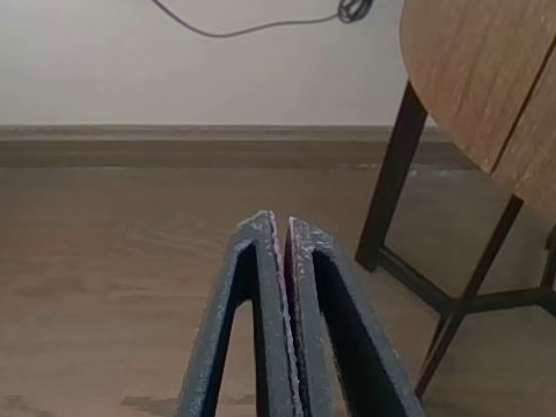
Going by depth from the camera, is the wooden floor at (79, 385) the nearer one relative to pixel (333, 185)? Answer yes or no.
Yes.
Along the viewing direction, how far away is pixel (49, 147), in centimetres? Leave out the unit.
106.7
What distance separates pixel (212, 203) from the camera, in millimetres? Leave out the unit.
1075
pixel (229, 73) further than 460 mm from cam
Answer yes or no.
Yes.
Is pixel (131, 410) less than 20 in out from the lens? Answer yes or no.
No.
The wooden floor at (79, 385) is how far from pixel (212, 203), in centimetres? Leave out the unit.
32.9
